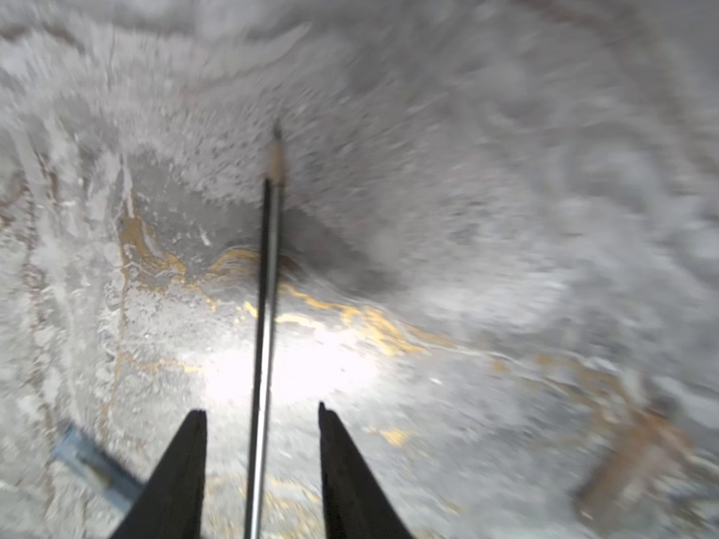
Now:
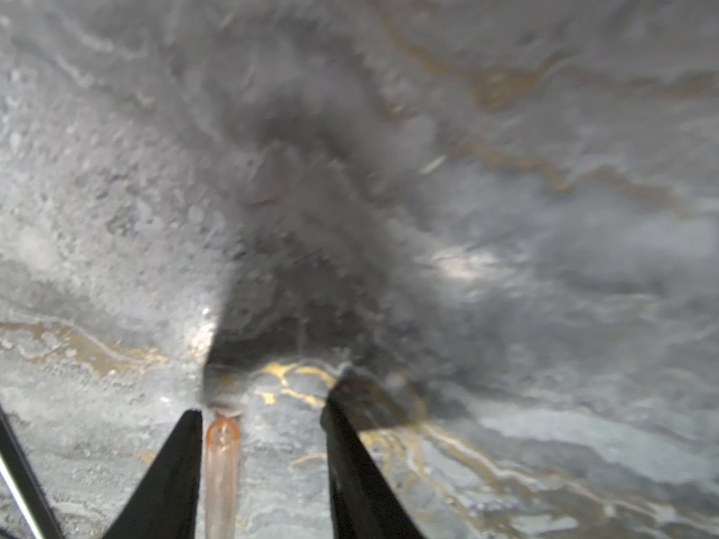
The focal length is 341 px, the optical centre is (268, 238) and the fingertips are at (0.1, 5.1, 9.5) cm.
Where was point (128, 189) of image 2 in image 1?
[479, 211]
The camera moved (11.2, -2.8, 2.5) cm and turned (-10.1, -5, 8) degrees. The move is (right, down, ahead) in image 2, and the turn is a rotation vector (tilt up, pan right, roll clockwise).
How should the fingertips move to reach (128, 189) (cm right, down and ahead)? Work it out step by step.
In image 1: (479, 211)
Lens distortion: small
Without the rotation = (479, 211) rotated by (10.1, 5, -8) degrees = (521, 111)
Parallax in x = 521 - 128 = 393 px
Pixels from centre = 521 - 268 = 253 px
Depth = (focal length * move right - pixels from centre * move ahead) / parallax = (341 * 11.2 - 253 * 2.5) / 393 = (3819.2 - 632.5) / 393 = 3186.7 / 393 = 8.1 cm
Right of the camera = (x - centre x) * depth / focal length = (128 - 268) * 8.1 / 341 = -3.3 cm
Down from the camera = (y - centre y) * depth / focal length = (189 - 238) * 8.1 / 341 = -1.2 cm
Offset = (right, down, depth) - fingertips = (-3.3, -1.2, 8.1) - (0.1, 5.1, 9.5) = (-3.4, -6.3, -1.4) cm
Between the fingers? no
